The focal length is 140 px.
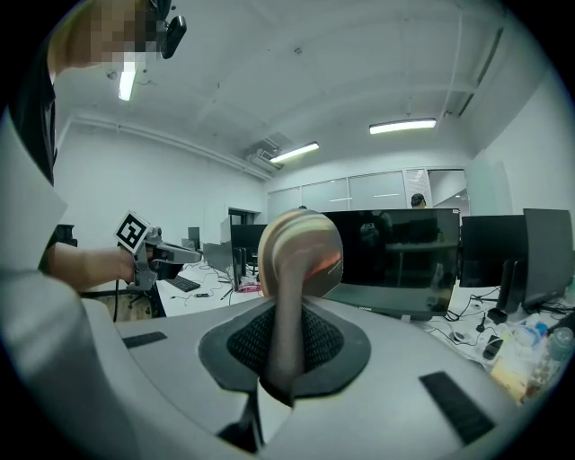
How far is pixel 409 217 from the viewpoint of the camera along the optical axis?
0.352 metres

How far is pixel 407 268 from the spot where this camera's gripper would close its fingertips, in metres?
0.465

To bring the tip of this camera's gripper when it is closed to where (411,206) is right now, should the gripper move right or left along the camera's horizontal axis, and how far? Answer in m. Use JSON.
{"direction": "right", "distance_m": 2.364}

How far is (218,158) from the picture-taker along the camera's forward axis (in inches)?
107.38

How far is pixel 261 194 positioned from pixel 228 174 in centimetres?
127.4

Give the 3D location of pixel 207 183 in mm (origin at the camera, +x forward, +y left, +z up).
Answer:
(2754, 1913, 1021)

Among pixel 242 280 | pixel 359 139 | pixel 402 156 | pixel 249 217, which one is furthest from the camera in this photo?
pixel 249 217

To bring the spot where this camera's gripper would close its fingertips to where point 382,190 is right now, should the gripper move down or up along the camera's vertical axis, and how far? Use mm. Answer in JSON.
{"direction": "up", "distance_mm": 820}

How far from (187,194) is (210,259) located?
1.935 m

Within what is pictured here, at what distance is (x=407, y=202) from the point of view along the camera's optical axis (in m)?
2.152

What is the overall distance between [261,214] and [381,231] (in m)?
4.060

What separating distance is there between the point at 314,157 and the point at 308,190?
894 millimetres

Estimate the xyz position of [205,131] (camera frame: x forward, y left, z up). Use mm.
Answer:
(2422, 1952, 2219)

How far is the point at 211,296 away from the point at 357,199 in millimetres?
2976

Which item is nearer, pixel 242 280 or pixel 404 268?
pixel 404 268

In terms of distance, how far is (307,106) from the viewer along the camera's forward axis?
216.2 centimetres

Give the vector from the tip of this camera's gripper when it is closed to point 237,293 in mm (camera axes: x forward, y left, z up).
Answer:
(681, 330, -366)

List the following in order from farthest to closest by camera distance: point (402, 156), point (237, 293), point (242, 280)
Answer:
point (402, 156), point (242, 280), point (237, 293)

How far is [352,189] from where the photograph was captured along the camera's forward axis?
9.140 ft

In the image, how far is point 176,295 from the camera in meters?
0.630

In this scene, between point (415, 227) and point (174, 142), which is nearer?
point (415, 227)

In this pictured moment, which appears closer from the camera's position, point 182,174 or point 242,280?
point 242,280

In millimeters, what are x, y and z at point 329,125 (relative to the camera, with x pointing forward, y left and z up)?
(2768, -948, 2501)

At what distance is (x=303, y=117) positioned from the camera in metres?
2.324

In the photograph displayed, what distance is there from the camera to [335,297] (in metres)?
0.479

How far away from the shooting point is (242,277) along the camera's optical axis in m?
1.035

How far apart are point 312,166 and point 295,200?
101.4cm
